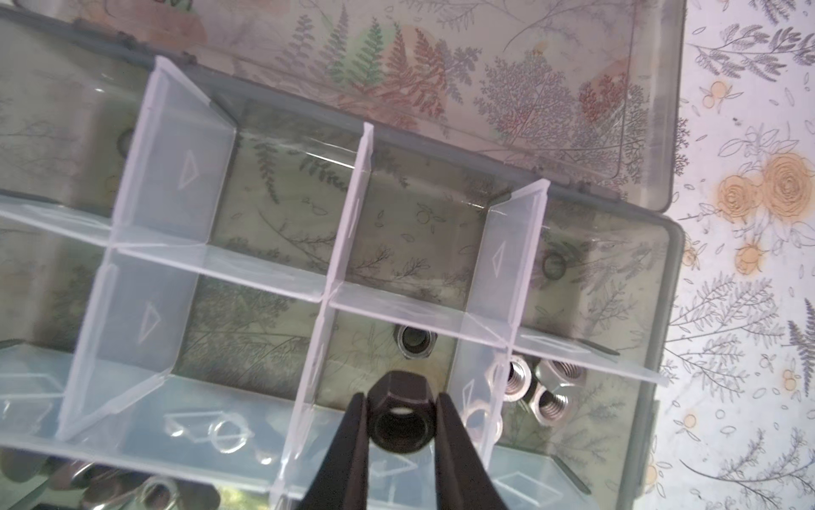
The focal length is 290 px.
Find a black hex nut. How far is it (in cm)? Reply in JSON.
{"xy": [400, 395], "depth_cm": 8.8}
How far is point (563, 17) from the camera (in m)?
0.178
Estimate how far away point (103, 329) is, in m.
0.101
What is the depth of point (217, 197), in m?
0.150
